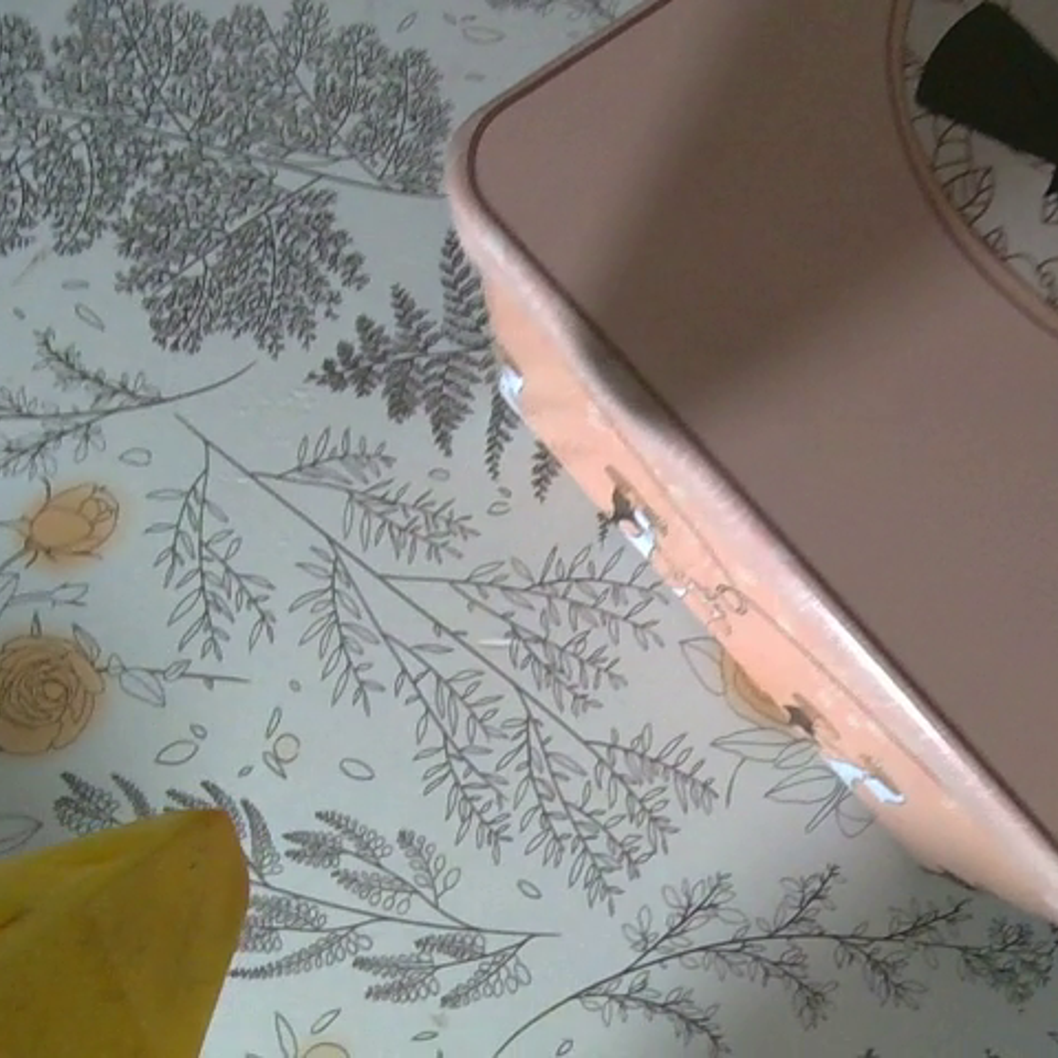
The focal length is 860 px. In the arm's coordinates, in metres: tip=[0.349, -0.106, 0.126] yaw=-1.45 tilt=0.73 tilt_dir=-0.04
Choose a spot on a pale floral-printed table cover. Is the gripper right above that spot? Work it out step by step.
Pale floral-printed table cover: pixel (272, 574)
Spot straight below the gripper: (600, 803)
Error right in the image ~ -0.077 m
Error up in the image ~ 0.053 m
Image right, in the arm's axes = (cos(yaw), sin(yaw)) = (cos(-1.45), sin(-1.45)) = (0.121, -0.993)
Image up, in the arm's axes = (-sin(yaw), cos(yaw)) = (0.993, 0.121)
Move = error right * image right + error up * image up = -0.077 * (0.121, -0.993) + 0.053 * (0.993, 0.121) = (0.043, 0.083) m
Target = tip + move = (0.349, -0.106) + (0.043, 0.083) = (0.392, -0.023) m
Distance to move = sqrt(0.043**2 + 0.083**2) = 0.093 m
Lined up (within 0.02 m)? 0.093 >= 0.02, so no
